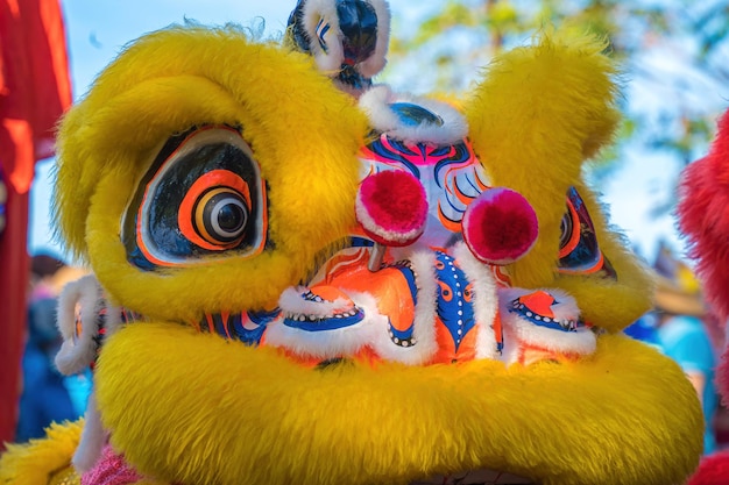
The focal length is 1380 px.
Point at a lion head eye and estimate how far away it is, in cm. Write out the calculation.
Pixel: (197, 201)
Edge pixels: (131, 262), (252, 152)
Apparent size = √((252 - 131)² + (262 - 152)²) = 164 px
Physical size ≈ 17.2 cm
Depth = focal length × physical size / apparent size = 1380 × 17.2 / 164 = 144.7 cm
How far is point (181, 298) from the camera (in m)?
1.392
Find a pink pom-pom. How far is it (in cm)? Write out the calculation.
Pixel: (500, 226)
Edge pixels: (483, 262), (516, 192)
Apparent size = √((516 - 483)² + (262 - 192)²) = 77 px
Physical size ≈ 7.9 cm
Depth = focal length × physical size / apparent size = 1380 × 7.9 / 77 = 141.6 cm
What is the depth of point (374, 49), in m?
1.614
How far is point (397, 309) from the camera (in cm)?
139.2
